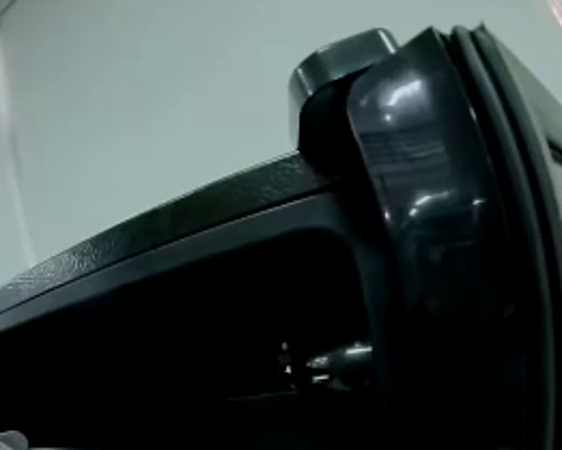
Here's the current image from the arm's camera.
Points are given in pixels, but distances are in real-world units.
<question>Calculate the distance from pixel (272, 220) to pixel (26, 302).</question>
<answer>Around 15.9 centimeters.</answer>
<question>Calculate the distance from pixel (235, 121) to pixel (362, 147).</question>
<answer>Around 75.0 centimeters.</answer>
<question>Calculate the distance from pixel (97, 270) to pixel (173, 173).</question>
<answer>Around 70.5 centimeters.</answer>
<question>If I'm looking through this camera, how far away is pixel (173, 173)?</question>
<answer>81.6 centimeters from the camera.</answer>
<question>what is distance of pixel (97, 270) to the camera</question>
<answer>Depth: 15.0 centimeters.</answer>
